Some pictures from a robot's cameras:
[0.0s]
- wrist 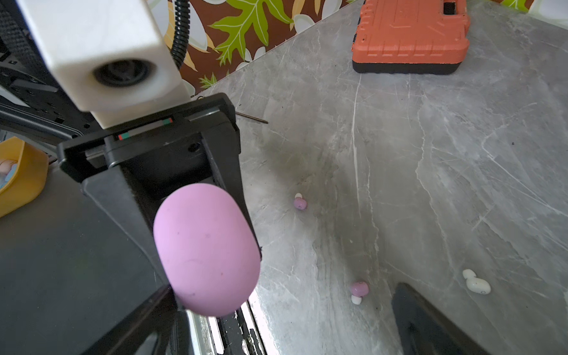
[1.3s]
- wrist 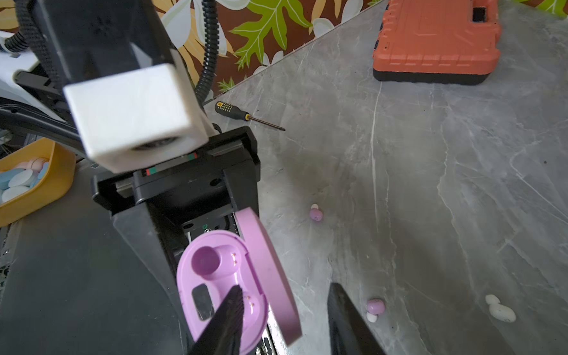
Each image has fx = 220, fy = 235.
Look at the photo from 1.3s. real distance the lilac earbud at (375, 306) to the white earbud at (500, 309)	13.0 centimetres
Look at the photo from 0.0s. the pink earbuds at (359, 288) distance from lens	27.7 centimetres
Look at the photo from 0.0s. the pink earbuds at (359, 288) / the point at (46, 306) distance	52.8 centimetres
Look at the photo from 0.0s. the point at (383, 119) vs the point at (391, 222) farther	the point at (383, 119)
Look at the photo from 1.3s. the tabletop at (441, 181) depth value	33.3 centimetres
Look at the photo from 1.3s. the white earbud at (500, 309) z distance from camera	24.4 centimetres
